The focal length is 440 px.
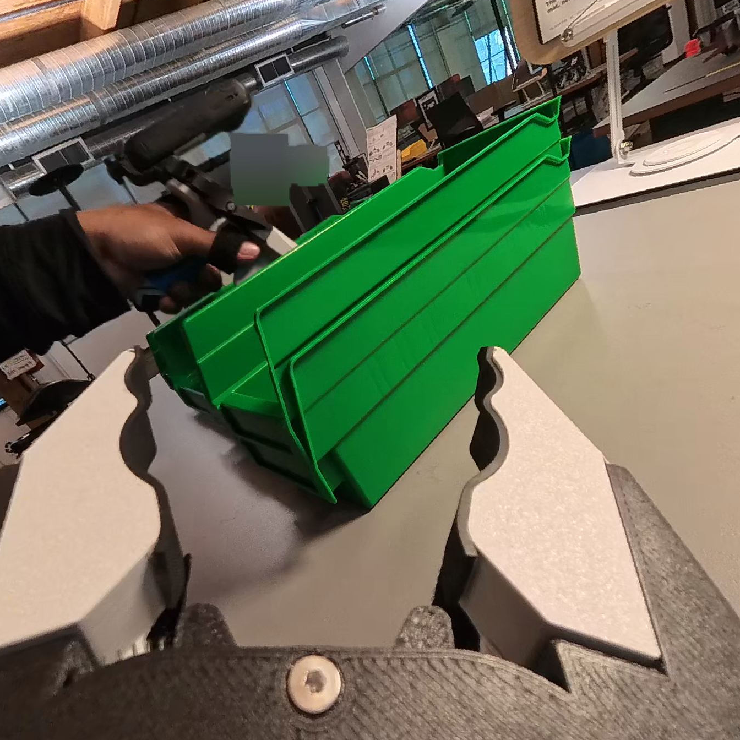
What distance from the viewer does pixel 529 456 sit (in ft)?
0.31

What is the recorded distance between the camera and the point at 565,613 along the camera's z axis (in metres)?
0.07

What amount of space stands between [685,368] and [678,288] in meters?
0.09

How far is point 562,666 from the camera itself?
59mm

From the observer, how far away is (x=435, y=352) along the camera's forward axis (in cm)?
26.4

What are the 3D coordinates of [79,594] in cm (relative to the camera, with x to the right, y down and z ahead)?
(-4.1, 3.2, 5.7)

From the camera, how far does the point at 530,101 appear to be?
420.7 centimetres

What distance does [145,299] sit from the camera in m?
0.36

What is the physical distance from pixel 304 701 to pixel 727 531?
0.566ft

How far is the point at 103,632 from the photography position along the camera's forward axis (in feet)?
0.19

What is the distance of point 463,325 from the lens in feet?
0.92

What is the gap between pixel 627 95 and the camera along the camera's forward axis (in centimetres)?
451.0

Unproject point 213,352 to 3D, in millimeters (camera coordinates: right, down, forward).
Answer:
(-98, -10, 264)

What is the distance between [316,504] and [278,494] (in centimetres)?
3.9

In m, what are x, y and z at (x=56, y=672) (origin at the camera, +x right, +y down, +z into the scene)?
(-0.038, 0.037, 0.049)
